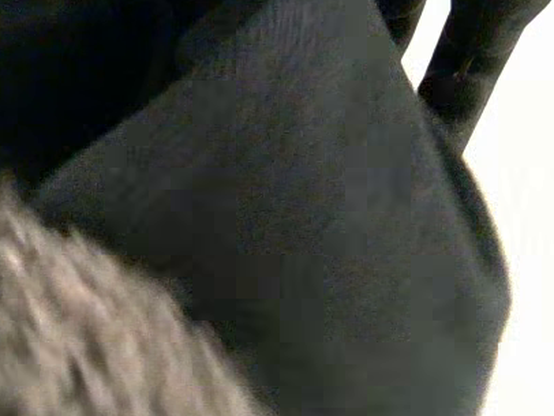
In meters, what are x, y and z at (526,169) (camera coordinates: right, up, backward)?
(0.236, 0.036, -0.534)

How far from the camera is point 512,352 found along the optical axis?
1.615ft

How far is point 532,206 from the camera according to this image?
0.526m

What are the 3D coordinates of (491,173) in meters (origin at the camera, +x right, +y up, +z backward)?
(0.203, 0.032, -0.530)

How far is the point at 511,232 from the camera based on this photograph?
0.518m

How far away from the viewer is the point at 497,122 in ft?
1.782

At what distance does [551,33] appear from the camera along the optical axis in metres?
0.570

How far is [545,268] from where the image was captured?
1.682 feet

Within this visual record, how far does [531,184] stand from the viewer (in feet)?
1.740

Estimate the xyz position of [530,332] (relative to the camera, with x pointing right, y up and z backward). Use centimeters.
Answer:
(22.7, -11.2, -49.8)

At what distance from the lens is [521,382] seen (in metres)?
0.487

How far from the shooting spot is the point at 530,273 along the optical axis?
0.510 m
